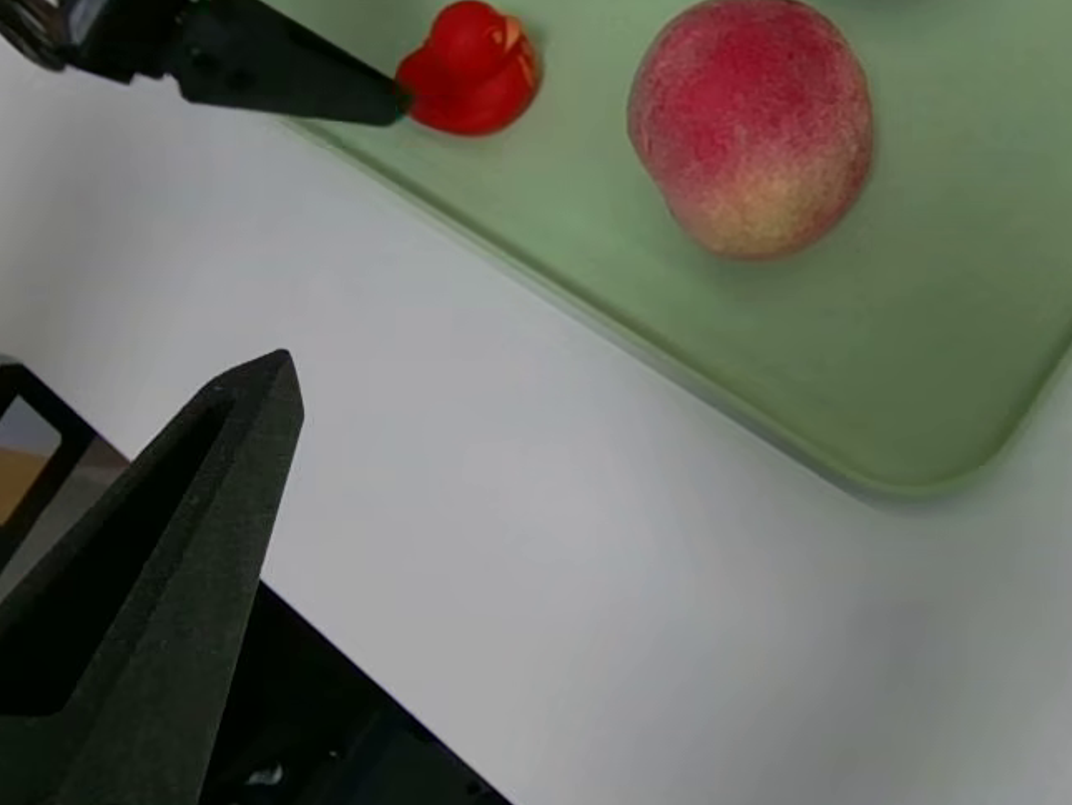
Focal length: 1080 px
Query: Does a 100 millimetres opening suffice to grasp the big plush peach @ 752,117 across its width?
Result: Yes.
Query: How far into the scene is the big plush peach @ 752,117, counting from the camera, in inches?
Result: 11.4 inches.
